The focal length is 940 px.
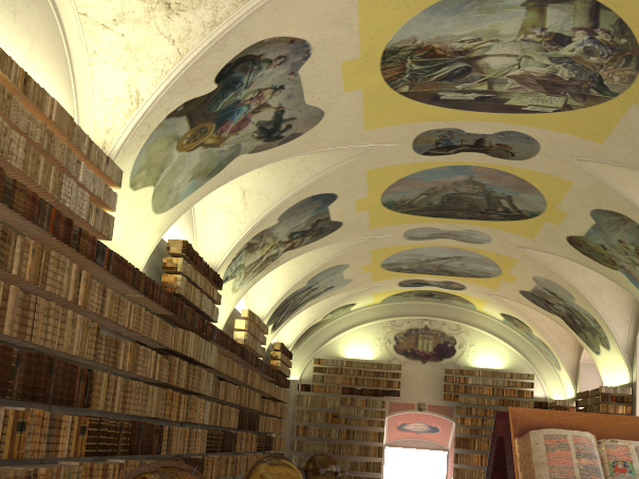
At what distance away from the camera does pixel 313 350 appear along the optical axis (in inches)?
1456

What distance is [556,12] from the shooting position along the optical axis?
40.8ft

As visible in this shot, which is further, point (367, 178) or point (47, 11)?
point (367, 178)

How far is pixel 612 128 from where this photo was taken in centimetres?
1573

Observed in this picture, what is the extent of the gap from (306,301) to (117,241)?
17.1m

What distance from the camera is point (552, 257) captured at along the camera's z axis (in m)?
25.4

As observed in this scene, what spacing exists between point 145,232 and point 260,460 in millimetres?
4155

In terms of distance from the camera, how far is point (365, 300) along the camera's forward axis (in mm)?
35724

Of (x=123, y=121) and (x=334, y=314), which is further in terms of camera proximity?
(x=334, y=314)

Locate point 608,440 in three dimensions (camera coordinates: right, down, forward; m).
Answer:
(1.85, 1.29, 5.95)

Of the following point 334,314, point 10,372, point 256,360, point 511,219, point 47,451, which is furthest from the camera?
point 334,314

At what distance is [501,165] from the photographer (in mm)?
19082

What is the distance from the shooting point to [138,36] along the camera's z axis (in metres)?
11.5

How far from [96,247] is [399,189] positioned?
431 inches

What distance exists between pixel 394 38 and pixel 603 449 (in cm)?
852

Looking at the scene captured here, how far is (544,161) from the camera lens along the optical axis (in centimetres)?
1833

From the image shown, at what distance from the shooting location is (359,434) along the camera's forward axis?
3536 centimetres

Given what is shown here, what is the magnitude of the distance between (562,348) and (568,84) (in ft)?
69.7

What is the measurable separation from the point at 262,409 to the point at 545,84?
15.4 meters

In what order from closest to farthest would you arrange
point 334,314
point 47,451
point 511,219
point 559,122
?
point 47,451 < point 559,122 < point 511,219 < point 334,314

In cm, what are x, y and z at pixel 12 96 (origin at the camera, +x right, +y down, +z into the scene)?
(-276, -129, 849)

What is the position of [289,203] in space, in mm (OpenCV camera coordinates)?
(-614, -760, 19585)

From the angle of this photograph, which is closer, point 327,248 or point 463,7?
point 463,7
